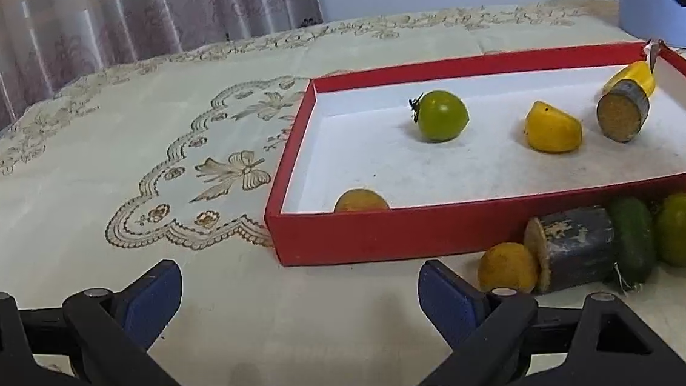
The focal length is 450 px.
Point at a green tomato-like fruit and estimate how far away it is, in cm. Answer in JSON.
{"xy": [441, 114], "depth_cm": 28.9}
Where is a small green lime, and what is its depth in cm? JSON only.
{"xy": [683, 224], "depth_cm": 15.0}
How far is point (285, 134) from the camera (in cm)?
37.1
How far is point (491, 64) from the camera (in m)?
0.344
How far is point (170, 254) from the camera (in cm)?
26.0
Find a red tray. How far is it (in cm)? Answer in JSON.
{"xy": [353, 131], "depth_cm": 34.5}
